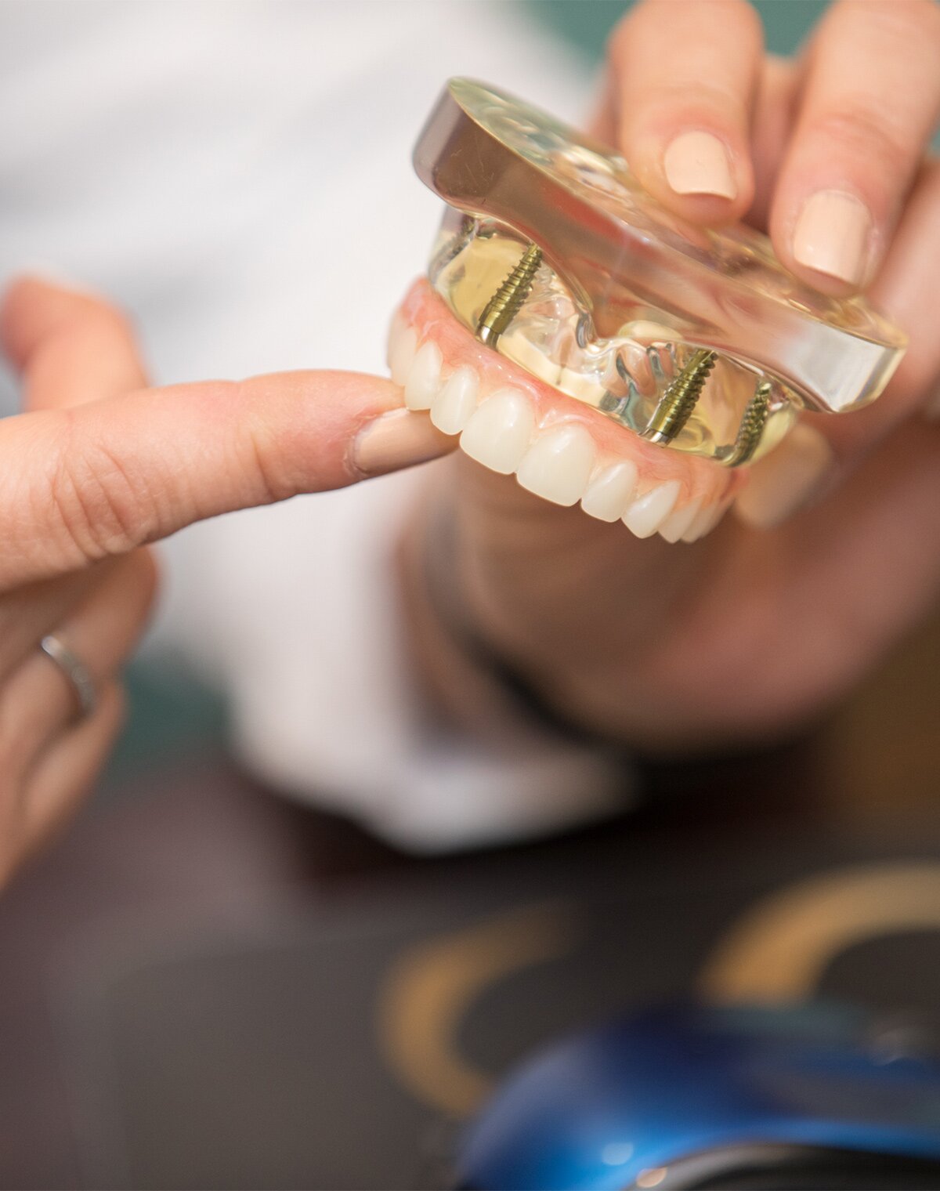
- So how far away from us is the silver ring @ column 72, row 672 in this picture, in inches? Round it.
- 12 inches
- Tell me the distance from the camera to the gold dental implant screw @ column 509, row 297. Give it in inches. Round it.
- 10 inches
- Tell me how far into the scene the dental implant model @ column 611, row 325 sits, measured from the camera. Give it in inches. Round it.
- 10 inches
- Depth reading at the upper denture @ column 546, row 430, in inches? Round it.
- 10 inches
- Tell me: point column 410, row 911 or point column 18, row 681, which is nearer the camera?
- point column 18, row 681
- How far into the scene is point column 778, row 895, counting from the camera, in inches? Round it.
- 15 inches
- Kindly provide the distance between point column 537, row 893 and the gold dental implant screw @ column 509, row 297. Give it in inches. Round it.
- 7 inches
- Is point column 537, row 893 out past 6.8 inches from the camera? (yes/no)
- yes
